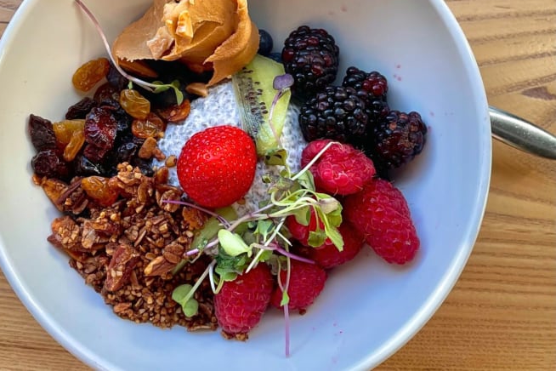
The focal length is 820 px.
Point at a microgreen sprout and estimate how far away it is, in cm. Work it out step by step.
Pixel: (121, 71)
Edge pixels: (75, 1), (178, 104)
Size in pixels = √((178 - 75)² + (104 - 1)²) = 146 px
True size ≈ 4.6 cm
Depth = focal length · true size / size in pixels = 820 · 4.6 / 146 = 25.8 cm
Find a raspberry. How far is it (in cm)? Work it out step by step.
Pixel: (383, 220)
Edge pixels: (363, 189), (411, 259)
Size in pixels = √((411 - 363)² + (259 - 189)²) = 85 px
True size ≈ 2.5 cm
Depth = focal length · true size / size in pixels = 820 · 2.5 / 85 = 24.1 cm
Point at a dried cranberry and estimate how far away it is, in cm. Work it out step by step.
Pixel: (100, 128)
Edge pixels: (97, 107), (104, 151)
Size in pixels = √((104 - 97)² + (151 - 107)²) = 45 px
True size ≈ 1.4 cm
Depth = focal length · true size / size in pixels = 820 · 1.4 / 45 = 25.5 cm
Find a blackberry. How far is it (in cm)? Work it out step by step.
Pixel: (310, 60)
Edge pixels: (306, 99), (312, 28)
Size in pixels = √((312 - 306)² + (99 - 28)²) = 71 px
True size ≈ 2.2 cm
Depth = focal length · true size / size in pixels = 820 · 2.2 / 71 = 25.4 cm
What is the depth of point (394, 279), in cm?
24.7
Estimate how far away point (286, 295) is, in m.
0.242
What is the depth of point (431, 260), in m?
0.240
